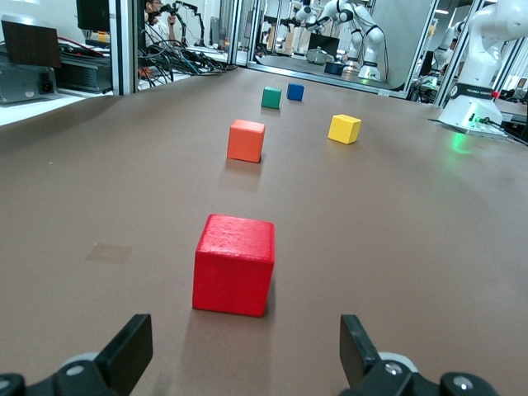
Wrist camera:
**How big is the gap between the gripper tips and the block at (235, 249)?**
Around 5.3 cm, I'd say.

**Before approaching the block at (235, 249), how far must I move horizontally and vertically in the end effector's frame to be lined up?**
You'd move 1.0 cm left and 2.8 cm up.

